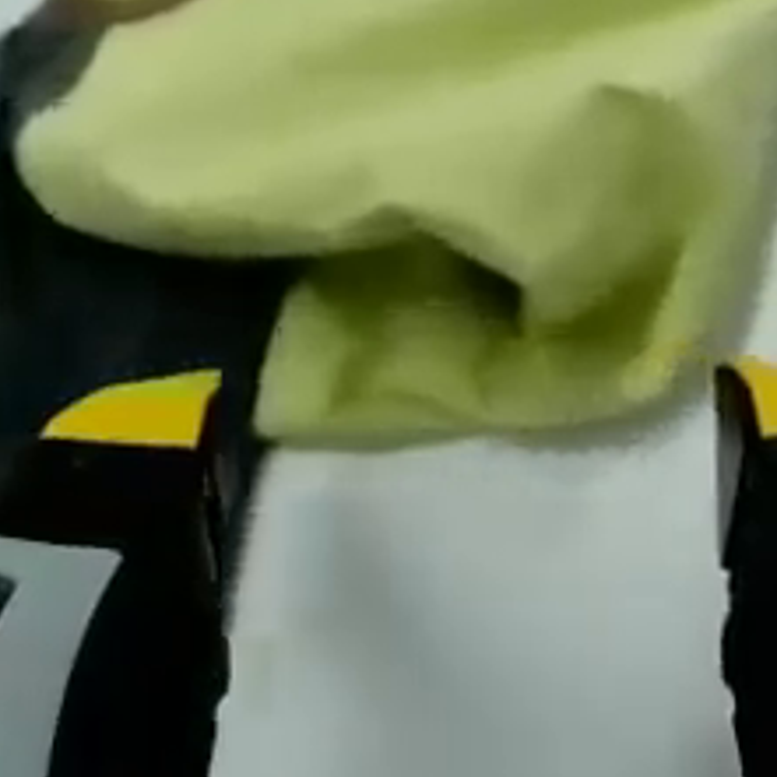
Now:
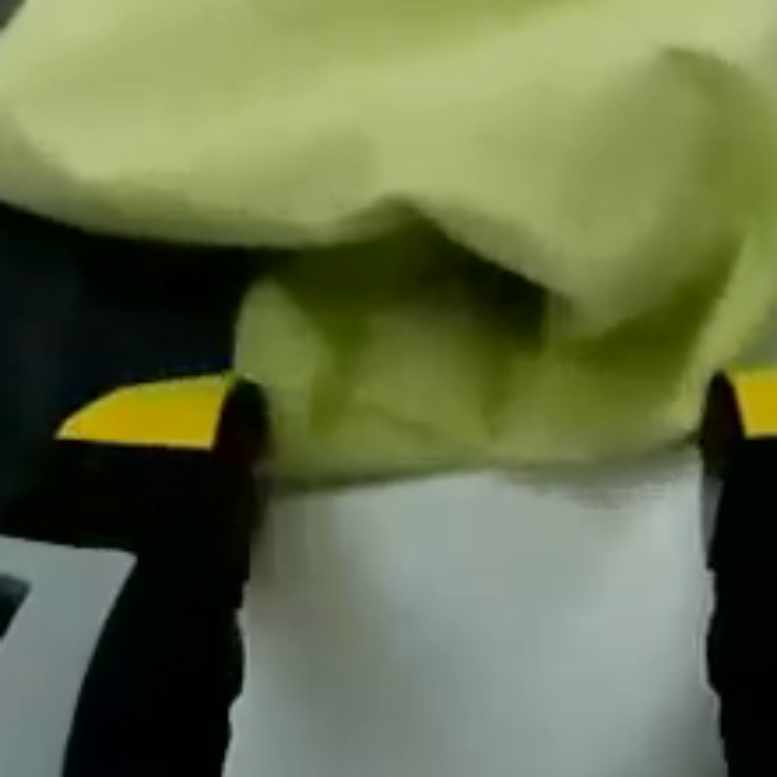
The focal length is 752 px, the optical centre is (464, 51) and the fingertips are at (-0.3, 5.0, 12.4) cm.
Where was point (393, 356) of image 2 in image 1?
[404, 341]
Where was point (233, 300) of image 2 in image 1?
[276, 302]
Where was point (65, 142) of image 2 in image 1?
[140, 180]
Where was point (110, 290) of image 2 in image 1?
[182, 301]
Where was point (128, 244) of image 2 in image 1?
[197, 262]
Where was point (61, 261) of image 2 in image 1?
[139, 281]
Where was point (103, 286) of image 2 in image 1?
[176, 299]
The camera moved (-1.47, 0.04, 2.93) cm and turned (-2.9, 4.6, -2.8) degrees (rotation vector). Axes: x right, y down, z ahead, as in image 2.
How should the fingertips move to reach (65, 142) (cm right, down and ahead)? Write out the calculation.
In image 1: (140, 180)
Lens distortion: too large to triangulate
Depth: about 13.7 cm
Right of the camera: about -8.1 cm
Down from the camera: about 1.9 cm
Offset = (right, down, depth) - fingertips = (-8.1, 1.9, 13.7) - (-0.3, 5.0, 12.4) = (-7.8, -3.1, 1.3) cm
Between the fingers? no
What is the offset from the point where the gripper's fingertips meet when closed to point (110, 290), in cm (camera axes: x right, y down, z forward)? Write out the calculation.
In image 1: (182, 301)
Lens distortion: noticeable, but triangulation still works here
Without the rotation = (182, 301) rotated by (2.9, -4.6, 2.8) degrees = (104, 252)
Disparity in y = 252 - 290 = -38 px
Pixels from centre = 252 - 51 = 201 px
Depth = (focal length * move down - pixels from centre * move ahead) / disparity = (752 * 0.04 - 201 * 2.93) / (-38) = (30.08 - 588.93) / (-38) = -558.85 / (-38) = 14.7 cm
Right of the camera: about -7.8 cm
Down from the camera: about 5.3 cm
Offset = (right, down, depth) - fingertips = (-7.8, 5.3, 14.7) - (-0.3, 5.0, 12.4) = (-7.5, 0.3, 2.3) cm
Between the fingers? no
